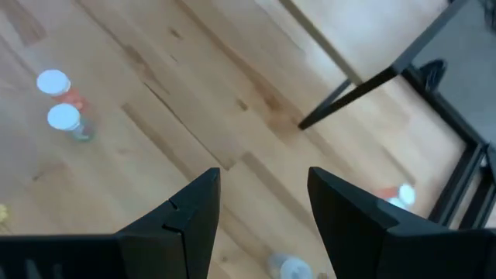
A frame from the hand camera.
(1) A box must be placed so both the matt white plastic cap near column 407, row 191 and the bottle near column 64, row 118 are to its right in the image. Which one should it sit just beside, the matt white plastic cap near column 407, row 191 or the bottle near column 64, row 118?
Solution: the bottle
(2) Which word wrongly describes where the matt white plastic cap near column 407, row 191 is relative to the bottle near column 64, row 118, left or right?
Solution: left
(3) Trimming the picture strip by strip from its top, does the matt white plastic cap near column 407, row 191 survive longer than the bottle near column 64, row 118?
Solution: yes
